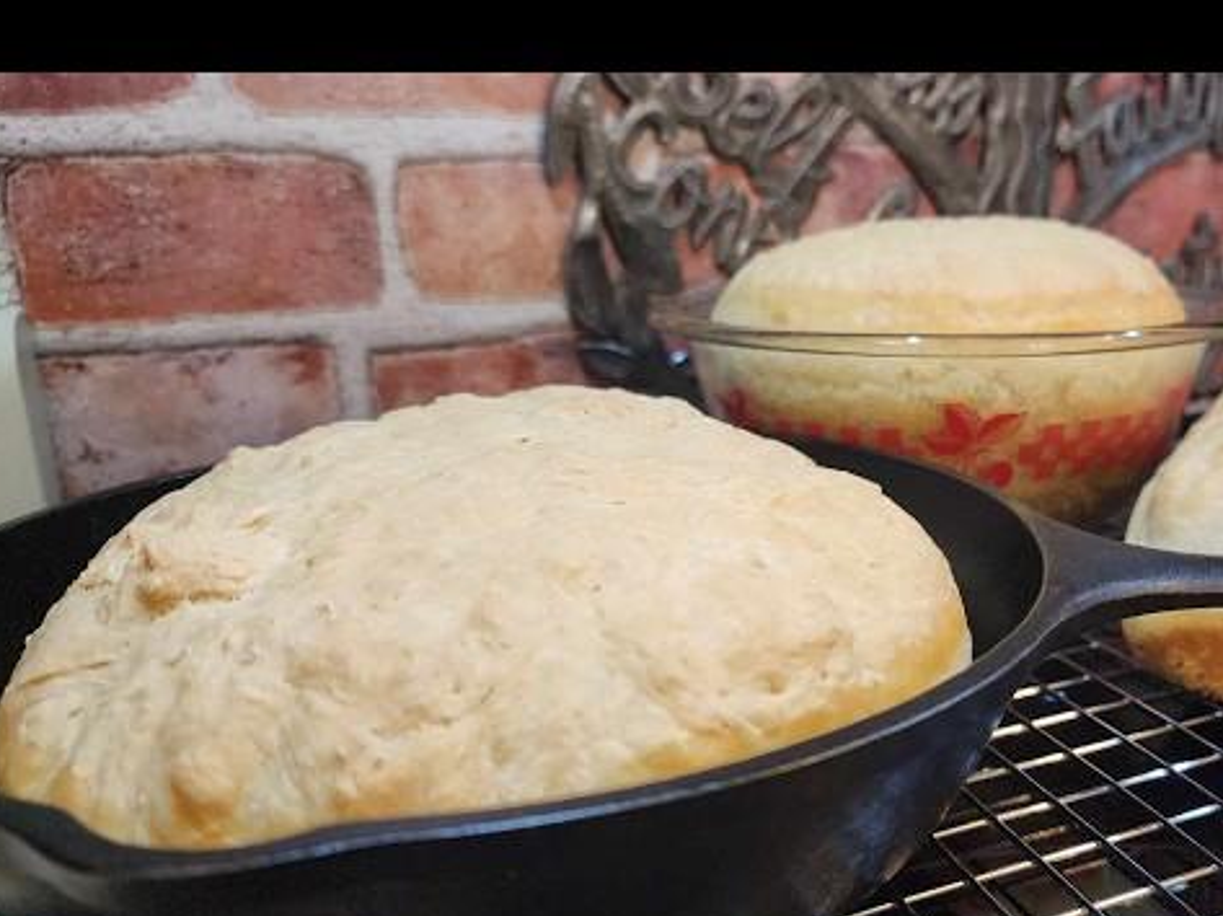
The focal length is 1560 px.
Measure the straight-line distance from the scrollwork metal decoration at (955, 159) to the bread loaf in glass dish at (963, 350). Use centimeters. 19.9 centimeters
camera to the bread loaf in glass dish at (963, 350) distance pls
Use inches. 21.2 inches
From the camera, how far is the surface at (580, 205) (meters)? 0.633 meters
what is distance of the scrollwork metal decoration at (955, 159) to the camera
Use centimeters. 70.5 centimeters
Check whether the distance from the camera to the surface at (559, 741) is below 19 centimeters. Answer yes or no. No
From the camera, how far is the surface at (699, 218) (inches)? 25.8 inches
